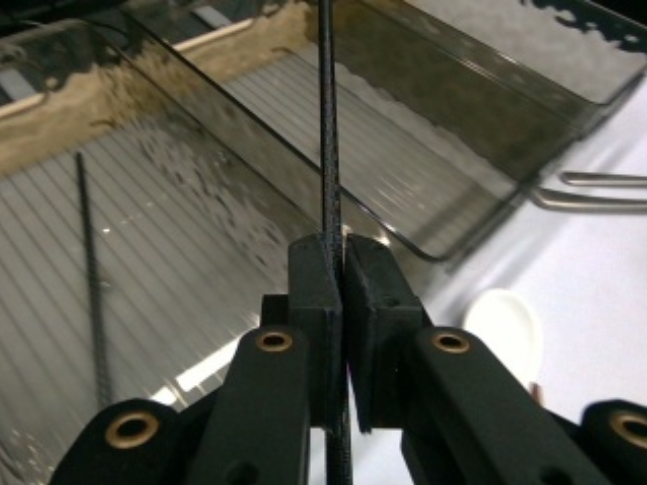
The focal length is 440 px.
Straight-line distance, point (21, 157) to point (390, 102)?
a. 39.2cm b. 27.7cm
b. 27.7cm

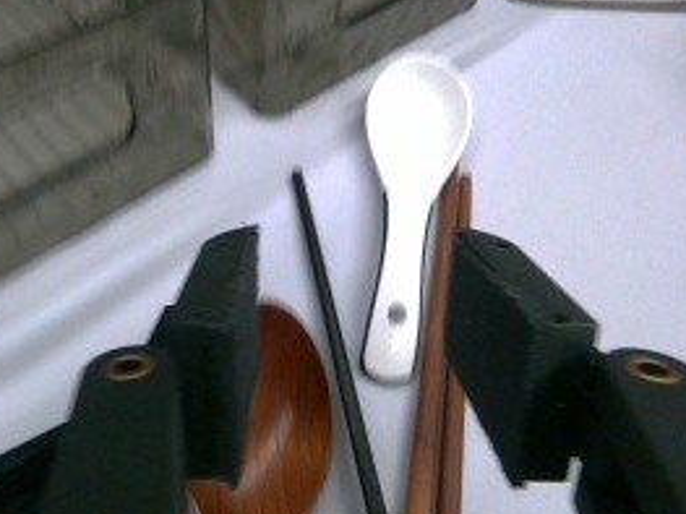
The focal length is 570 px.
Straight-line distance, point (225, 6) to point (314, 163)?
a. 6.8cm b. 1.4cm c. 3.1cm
a. 6.8cm

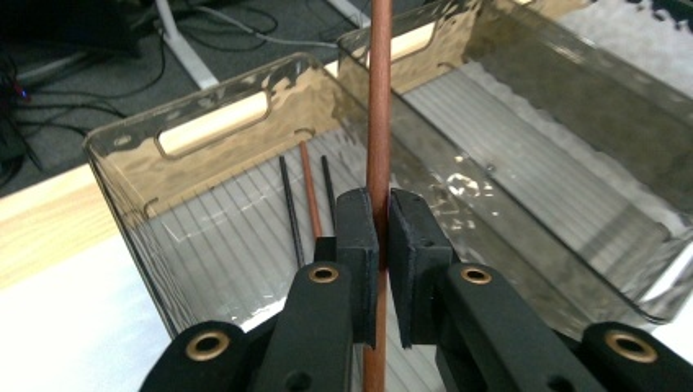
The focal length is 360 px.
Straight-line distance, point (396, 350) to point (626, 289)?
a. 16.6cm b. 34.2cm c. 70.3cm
a. 16.6cm

